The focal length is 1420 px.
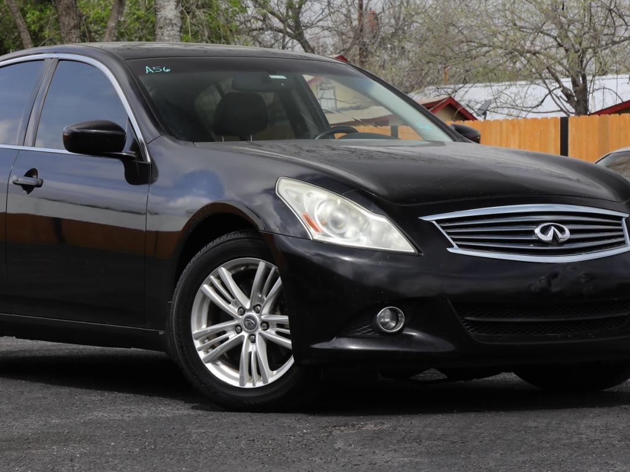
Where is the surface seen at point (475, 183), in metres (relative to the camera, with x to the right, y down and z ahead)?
(0.64, -0.21, 5.70)

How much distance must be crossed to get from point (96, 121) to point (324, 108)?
1305 millimetres

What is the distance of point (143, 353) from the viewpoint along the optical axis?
8.69 meters

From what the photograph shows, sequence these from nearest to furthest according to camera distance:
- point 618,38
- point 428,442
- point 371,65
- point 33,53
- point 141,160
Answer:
point 428,442 < point 141,160 < point 33,53 < point 618,38 < point 371,65

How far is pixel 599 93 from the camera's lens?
43.2 metres

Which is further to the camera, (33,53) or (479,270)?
(33,53)

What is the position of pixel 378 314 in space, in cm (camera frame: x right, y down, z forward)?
(24, 30, 542)

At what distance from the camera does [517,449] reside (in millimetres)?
4839

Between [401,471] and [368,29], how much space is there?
5053 cm

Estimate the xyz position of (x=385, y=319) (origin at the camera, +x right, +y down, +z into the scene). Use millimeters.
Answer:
(267, 318, 5429)

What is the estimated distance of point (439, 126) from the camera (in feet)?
24.0

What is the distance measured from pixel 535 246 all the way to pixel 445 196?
0.40m

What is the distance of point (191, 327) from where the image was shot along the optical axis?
5828mm

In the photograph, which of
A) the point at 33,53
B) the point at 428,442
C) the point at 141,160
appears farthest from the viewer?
the point at 33,53

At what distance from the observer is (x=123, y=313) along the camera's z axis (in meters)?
6.29

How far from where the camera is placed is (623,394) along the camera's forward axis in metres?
6.42

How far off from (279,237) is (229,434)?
0.80m

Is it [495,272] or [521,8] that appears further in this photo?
[521,8]

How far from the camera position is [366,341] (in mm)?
5438

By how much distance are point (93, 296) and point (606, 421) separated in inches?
93.8

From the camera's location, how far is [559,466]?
4.55 m

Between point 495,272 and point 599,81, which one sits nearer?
point 495,272

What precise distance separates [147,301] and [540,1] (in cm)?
3680
